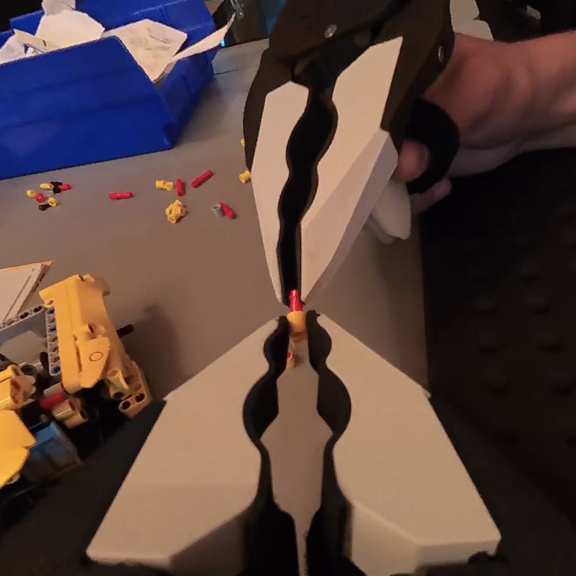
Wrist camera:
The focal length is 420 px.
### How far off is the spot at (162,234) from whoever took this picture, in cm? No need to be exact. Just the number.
36

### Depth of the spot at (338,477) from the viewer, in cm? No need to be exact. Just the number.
7

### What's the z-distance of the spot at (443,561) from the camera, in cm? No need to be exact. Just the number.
6

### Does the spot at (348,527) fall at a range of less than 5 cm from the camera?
no

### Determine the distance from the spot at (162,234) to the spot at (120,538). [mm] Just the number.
313

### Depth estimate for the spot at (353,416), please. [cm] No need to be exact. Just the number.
9

